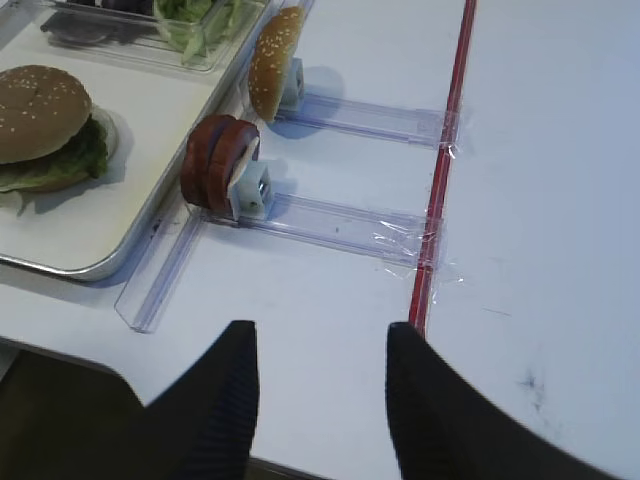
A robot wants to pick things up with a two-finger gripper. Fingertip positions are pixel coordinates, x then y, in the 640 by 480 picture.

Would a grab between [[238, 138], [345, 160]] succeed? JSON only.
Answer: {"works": false, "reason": "finger_hits_object"}

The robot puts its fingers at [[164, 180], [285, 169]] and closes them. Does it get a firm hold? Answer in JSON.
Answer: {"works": true}

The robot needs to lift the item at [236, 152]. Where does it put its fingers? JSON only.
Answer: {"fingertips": [[164, 184], [279, 159]]}

